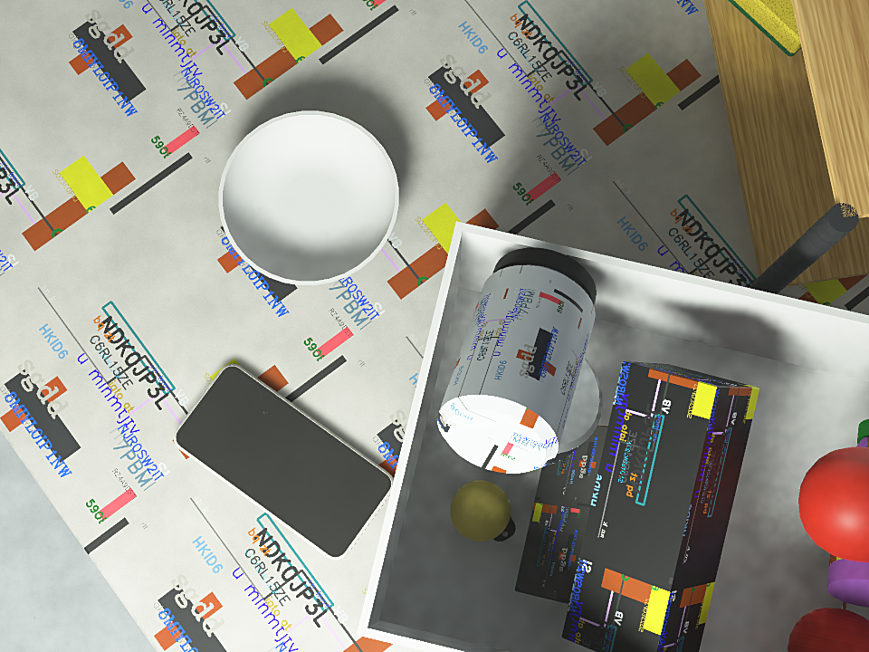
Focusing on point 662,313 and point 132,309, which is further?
point 132,309

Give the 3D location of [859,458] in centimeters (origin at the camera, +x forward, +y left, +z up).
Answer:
(87.2, -26.9, -8.4)

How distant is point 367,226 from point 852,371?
36.9cm

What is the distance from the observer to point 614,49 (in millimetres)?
1064

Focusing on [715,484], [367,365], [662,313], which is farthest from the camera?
[367,365]

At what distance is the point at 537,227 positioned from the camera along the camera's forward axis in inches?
40.87

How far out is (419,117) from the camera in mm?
1054

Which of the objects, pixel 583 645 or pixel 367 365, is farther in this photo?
pixel 367 365

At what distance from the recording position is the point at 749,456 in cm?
100.3

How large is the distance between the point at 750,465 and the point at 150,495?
437mm

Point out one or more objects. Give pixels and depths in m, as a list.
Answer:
- jar (520, 362): 0.797 m
- ball (480, 511): 0.952 m

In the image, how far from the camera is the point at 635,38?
1065 mm

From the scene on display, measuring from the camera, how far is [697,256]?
103.4cm

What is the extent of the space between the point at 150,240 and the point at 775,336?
0.462 meters

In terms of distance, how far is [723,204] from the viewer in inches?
40.98

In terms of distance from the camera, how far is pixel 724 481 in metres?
0.868

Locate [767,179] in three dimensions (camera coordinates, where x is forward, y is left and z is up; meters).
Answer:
(1.035, -0.250, 0.110)

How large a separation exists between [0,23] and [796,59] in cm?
61.4
